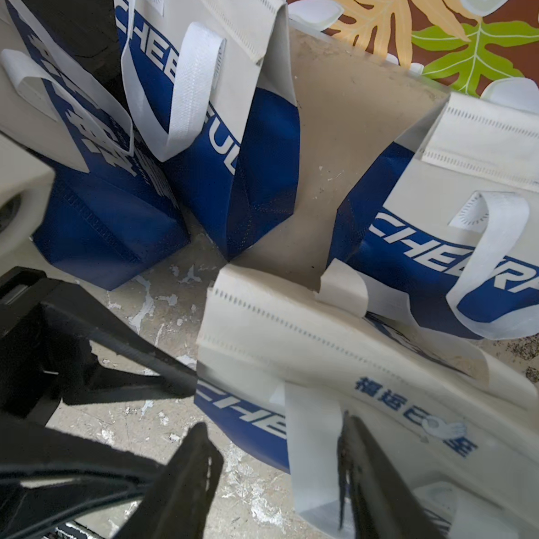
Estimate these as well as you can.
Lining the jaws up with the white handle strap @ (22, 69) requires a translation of 148 mm left and 101 mm up.
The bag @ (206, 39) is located 216 mm from the end effector's fingertips.
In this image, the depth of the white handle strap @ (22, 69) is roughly 178 mm.
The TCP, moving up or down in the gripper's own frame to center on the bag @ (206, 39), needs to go 119 mm up.
